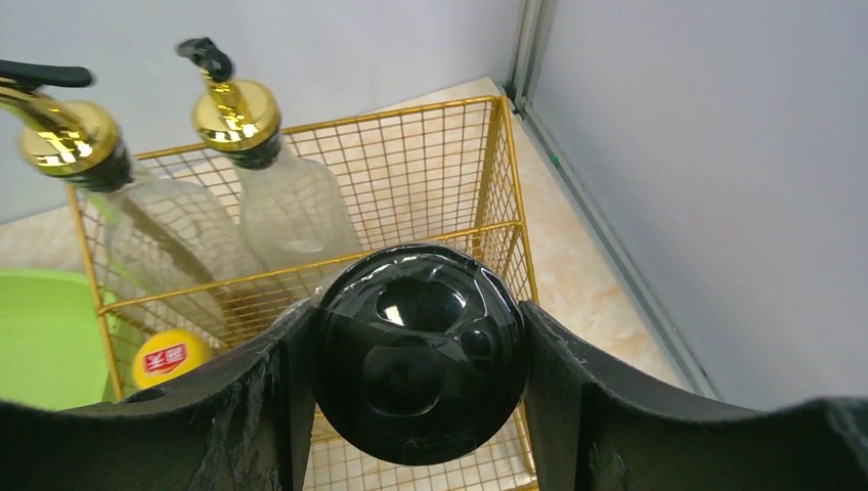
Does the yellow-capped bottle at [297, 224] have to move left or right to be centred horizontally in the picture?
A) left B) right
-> B) right
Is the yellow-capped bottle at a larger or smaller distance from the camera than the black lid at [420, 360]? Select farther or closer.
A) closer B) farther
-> B) farther
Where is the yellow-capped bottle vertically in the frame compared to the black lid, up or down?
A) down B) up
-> B) up
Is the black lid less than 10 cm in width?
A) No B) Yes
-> B) Yes
